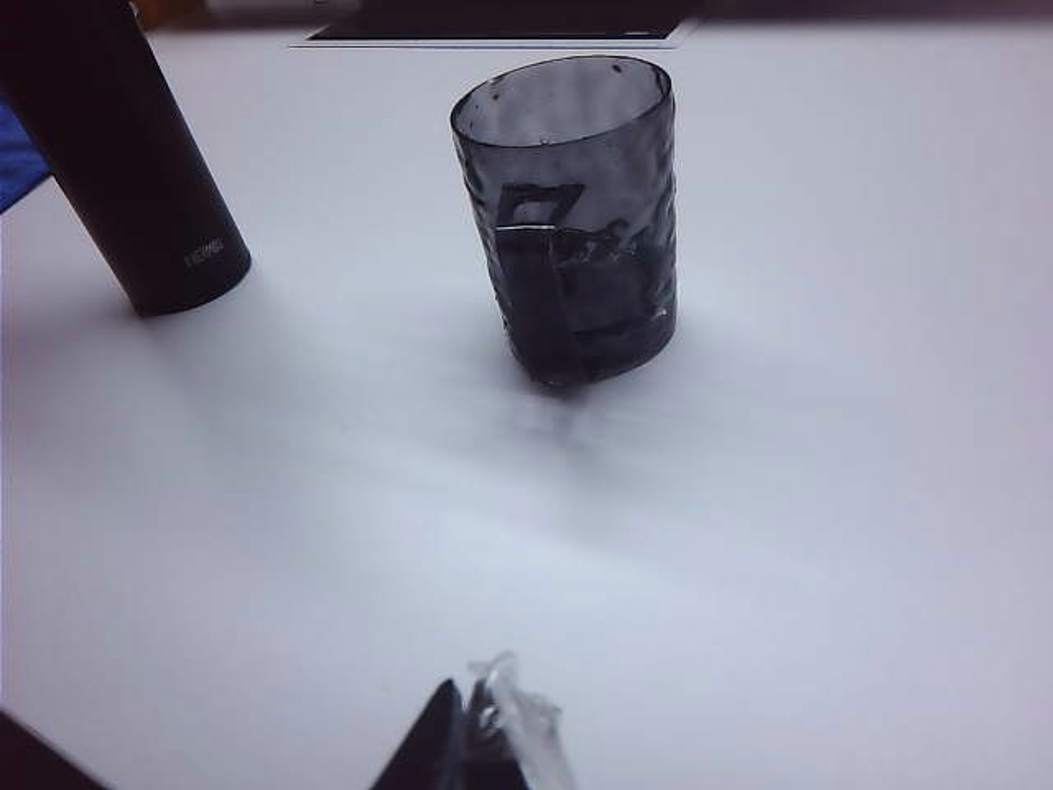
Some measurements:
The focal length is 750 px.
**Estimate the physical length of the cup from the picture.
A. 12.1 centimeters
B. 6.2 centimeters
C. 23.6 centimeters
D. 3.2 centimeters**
A

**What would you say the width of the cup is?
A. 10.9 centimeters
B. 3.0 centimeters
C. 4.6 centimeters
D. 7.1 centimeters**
D

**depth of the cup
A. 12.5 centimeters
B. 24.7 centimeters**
B

